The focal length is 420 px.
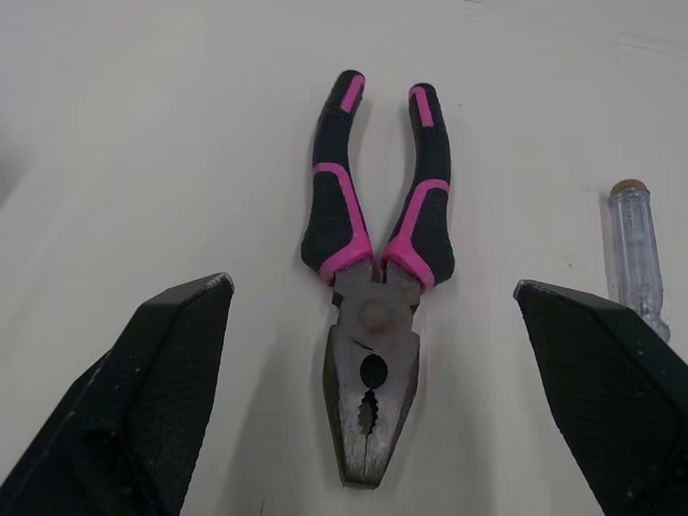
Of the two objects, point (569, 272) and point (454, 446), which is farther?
point (569, 272)

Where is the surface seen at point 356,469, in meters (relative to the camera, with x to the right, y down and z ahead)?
(0.002, 0.051, 0.101)

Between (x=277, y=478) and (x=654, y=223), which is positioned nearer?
(x=277, y=478)

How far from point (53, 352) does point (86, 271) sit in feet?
0.09

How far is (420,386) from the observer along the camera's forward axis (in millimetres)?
125

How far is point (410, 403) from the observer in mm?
113

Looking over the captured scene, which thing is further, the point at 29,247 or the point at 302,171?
the point at 302,171

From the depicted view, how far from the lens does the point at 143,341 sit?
6.5 cm

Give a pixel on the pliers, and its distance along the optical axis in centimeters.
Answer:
[372,281], 13.1 centimeters

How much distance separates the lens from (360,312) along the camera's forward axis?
12.3 centimetres

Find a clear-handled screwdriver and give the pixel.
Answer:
[636, 252]

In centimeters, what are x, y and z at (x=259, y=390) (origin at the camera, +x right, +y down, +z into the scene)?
(-2.5, 3.7, 12.0)

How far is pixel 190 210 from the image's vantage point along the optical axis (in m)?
0.15

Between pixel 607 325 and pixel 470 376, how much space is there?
0.208 feet

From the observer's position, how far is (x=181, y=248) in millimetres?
140

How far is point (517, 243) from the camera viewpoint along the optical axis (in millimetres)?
159

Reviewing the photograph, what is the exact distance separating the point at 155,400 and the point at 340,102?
0.457 ft

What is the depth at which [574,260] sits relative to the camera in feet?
0.52

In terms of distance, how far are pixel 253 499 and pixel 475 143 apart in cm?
16.0
